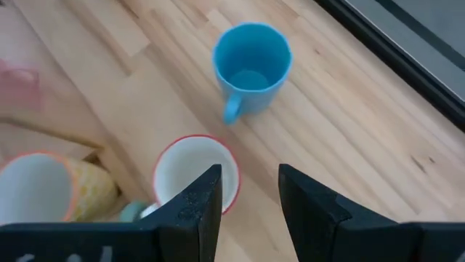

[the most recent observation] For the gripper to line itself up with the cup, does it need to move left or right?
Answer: Left
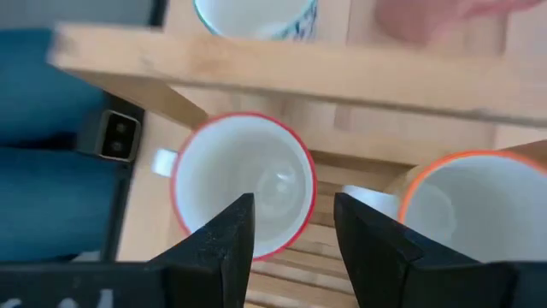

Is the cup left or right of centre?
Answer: Right
